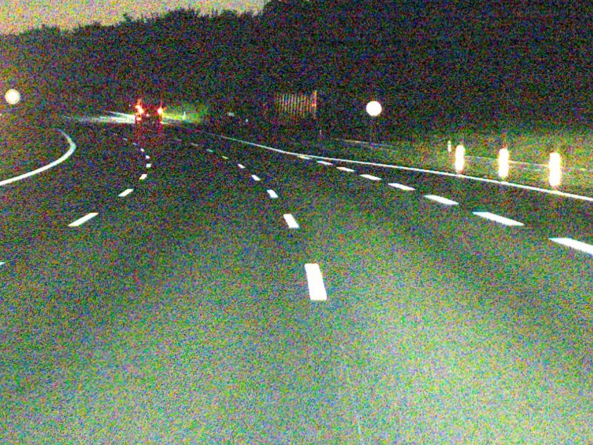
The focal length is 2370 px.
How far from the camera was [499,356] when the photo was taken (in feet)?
55.0

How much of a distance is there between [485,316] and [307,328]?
1.96m

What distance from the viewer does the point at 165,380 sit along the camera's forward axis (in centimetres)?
1517

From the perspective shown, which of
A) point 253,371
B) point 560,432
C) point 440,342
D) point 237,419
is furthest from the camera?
point 440,342

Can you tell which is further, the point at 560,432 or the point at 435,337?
the point at 435,337

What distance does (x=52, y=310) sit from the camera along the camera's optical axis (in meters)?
20.7

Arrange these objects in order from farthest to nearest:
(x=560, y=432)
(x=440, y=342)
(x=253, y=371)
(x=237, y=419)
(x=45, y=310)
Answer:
(x=45, y=310) → (x=440, y=342) → (x=253, y=371) → (x=237, y=419) → (x=560, y=432)

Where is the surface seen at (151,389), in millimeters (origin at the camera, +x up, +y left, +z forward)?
(-1009, 879, 14506)

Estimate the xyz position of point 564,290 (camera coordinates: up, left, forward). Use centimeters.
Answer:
(-68, -274, 2411)

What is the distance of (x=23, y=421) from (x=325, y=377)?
2853 millimetres

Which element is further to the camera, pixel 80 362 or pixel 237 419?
pixel 80 362

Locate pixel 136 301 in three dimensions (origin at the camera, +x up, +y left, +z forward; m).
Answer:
(-0.73, 1.47, 21.91)

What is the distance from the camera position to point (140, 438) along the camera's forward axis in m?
12.3

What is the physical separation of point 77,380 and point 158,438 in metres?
2.86

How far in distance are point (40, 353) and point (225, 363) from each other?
156cm

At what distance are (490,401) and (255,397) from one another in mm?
1392

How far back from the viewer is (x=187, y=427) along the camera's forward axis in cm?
1268

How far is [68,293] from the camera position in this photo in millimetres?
22966

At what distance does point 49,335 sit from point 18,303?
3471 mm

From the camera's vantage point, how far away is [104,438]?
12.2 metres

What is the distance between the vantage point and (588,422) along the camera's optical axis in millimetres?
12920

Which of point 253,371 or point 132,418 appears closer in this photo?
point 132,418

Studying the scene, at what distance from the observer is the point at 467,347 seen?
57.5ft
